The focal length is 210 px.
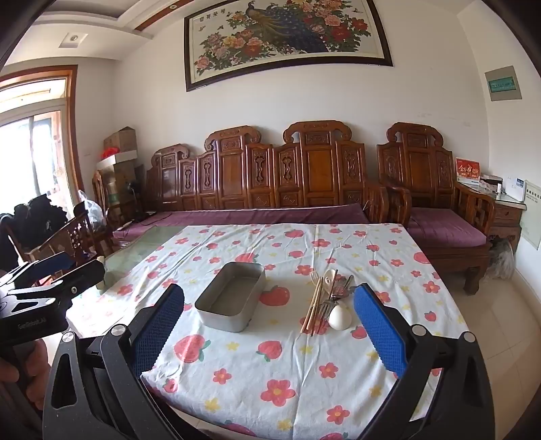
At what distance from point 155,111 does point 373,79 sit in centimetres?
207.1

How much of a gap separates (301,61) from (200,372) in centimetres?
186.5

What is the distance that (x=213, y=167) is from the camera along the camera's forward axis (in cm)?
170.1

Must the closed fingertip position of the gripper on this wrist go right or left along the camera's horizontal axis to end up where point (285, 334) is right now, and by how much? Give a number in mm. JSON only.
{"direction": "right", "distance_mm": 34}

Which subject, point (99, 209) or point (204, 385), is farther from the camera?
point (99, 209)

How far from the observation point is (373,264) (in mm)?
584

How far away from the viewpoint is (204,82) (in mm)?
1469

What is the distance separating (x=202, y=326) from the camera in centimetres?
43.6

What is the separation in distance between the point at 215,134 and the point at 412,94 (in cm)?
169.6

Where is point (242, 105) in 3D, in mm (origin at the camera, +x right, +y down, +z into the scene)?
(-225, -1018, 1507)

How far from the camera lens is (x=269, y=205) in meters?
1.62

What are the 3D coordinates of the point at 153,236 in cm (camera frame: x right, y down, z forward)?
(-63.0, 4.6, 100.9)

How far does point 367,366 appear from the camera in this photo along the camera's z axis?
290 mm

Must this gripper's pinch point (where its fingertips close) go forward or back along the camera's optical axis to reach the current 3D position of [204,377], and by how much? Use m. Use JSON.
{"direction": "forward", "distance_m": 0.177}

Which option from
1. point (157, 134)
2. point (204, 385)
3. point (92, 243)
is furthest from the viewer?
point (157, 134)

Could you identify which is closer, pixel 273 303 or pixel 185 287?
pixel 273 303

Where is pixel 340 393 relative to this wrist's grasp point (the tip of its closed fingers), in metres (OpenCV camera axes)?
(0.118, 0.240, 0.123)

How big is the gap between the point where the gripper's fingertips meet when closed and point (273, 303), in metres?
0.40

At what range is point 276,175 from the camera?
1.56 meters

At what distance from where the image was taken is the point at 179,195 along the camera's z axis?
1.85 m

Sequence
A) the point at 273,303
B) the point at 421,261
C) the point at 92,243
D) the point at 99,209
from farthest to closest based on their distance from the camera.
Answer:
the point at 99,209, the point at 92,243, the point at 421,261, the point at 273,303

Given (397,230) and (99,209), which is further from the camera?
(99,209)

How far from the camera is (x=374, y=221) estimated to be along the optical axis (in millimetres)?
1092

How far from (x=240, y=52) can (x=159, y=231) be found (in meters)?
1.57

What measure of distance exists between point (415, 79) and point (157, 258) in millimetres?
2106

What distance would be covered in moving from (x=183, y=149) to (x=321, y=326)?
1.88 m

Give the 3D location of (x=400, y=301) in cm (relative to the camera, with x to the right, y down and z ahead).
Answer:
(32.3, 18.1, 41.9)
